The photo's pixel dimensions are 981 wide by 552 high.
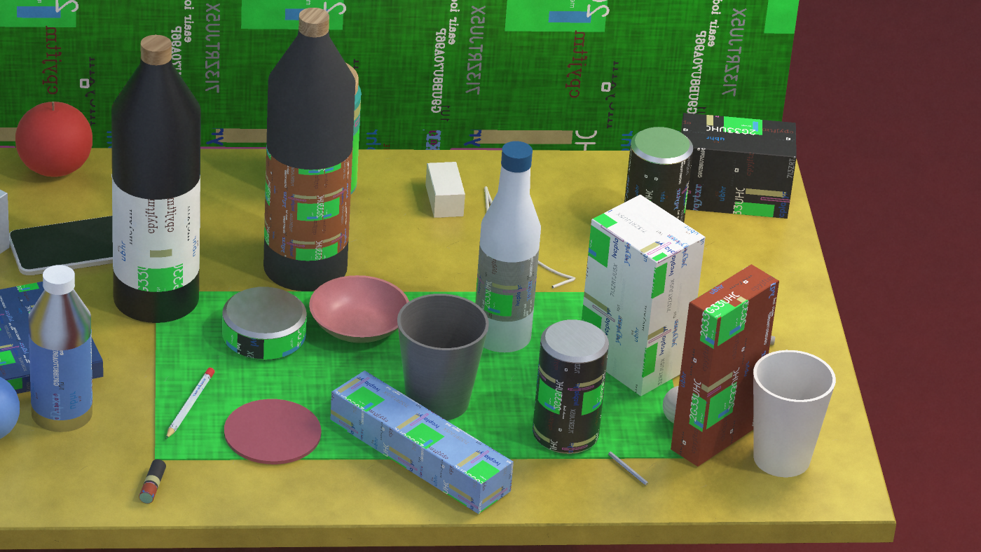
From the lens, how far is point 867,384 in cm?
427.9

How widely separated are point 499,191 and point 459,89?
50.1cm

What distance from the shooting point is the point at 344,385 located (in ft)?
10.263

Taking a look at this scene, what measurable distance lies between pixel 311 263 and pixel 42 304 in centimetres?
35.3

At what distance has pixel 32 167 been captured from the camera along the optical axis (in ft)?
11.219

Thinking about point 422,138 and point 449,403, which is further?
point 422,138

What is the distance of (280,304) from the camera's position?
3232 millimetres

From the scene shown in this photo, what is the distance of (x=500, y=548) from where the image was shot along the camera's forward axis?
156.37 inches

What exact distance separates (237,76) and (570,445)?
725 millimetres

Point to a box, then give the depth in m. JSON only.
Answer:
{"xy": [445, 190], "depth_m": 3.419}

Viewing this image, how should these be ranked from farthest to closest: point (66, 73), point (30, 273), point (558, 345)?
point (66, 73) → point (30, 273) → point (558, 345)

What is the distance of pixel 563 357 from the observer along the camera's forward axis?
3055mm

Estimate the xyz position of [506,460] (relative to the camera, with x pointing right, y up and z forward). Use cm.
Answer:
(1.5, -17.7, 305.3)

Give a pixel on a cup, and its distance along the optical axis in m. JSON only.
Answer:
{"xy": [789, 410], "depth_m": 3.058}

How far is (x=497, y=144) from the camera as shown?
145.30 inches

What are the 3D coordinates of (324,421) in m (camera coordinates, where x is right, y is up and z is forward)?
(-0.164, -0.143, 3.143)

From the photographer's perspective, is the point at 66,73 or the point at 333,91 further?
the point at 66,73

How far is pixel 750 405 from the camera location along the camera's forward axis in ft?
10.321

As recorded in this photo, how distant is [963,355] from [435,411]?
4.552 ft
